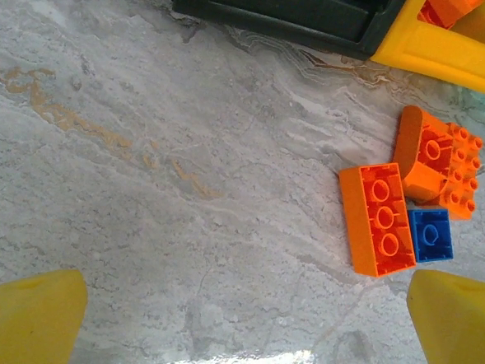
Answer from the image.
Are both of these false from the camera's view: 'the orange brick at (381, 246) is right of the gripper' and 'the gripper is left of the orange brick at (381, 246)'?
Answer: no
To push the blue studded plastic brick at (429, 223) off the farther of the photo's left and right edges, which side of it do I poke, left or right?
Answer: right
